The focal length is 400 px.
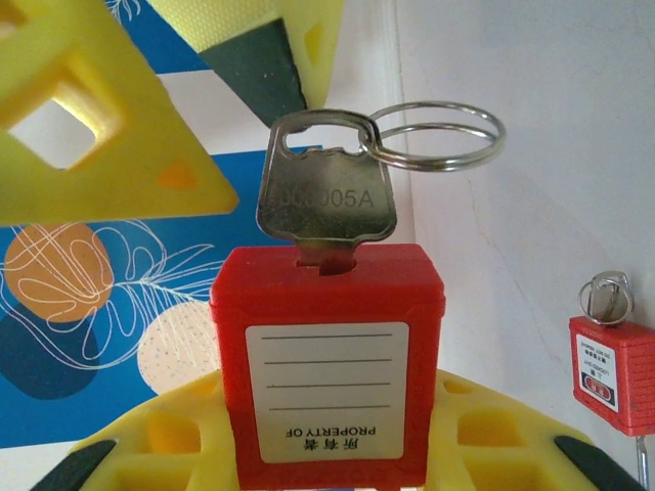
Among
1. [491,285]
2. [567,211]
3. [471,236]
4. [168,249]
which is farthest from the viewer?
[168,249]

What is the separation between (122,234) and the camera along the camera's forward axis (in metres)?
0.60

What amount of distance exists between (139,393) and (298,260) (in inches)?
26.14

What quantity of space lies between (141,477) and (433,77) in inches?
18.79

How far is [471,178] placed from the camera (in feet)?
1.23

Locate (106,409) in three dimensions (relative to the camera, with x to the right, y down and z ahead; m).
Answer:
(-0.346, 0.258, 0.624)

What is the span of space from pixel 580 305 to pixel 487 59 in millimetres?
202

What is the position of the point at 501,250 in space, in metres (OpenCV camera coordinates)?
(0.142, 0.004, 0.327)

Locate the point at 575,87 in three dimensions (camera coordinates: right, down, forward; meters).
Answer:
(0.136, -0.087, 0.219)

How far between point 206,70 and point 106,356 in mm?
461

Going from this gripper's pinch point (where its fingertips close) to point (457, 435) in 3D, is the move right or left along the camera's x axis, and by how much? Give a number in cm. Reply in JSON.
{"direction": "right", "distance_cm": 2.0}

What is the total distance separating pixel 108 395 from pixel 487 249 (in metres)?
0.60

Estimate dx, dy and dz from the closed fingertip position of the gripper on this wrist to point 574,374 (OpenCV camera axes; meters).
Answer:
(0.129, 0.034, 0.118)

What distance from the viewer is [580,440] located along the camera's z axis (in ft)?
0.20

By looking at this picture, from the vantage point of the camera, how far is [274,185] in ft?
0.24

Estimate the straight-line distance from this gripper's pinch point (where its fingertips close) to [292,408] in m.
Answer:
0.02

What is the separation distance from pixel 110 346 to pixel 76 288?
10.1 centimetres

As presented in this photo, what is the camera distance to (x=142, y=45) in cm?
58.5

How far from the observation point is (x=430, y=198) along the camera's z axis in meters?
0.51

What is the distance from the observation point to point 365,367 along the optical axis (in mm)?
67

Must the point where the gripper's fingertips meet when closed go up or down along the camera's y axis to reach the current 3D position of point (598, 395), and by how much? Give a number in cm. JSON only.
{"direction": "down", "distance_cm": 3.9}

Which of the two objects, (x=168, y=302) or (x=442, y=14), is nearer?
(x=442, y=14)

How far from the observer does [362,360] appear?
2.62 inches

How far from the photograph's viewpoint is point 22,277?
60.0 cm

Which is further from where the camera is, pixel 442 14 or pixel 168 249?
pixel 168 249

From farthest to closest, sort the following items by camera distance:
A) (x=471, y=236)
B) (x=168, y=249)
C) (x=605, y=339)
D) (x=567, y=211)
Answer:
(x=168, y=249), (x=471, y=236), (x=567, y=211), (x=605, y=339)

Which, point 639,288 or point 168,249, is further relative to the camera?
point 168,249
